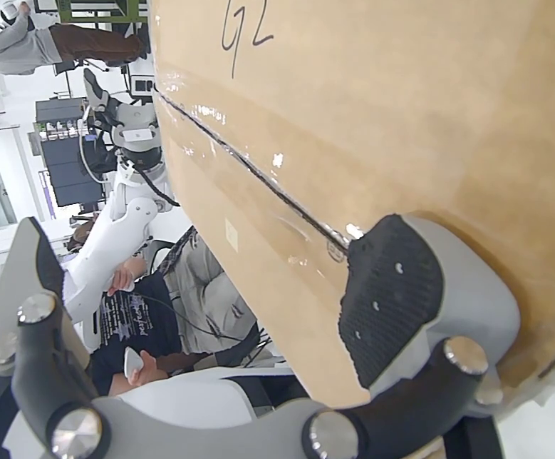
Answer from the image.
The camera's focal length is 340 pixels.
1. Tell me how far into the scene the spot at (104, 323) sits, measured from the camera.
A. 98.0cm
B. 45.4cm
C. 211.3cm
A.
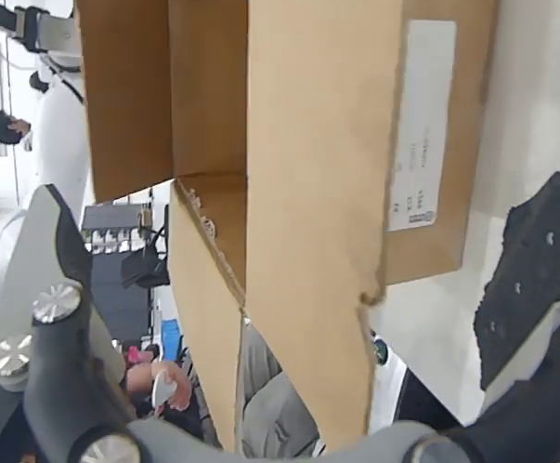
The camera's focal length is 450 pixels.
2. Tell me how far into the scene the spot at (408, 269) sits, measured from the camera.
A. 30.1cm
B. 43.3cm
A.
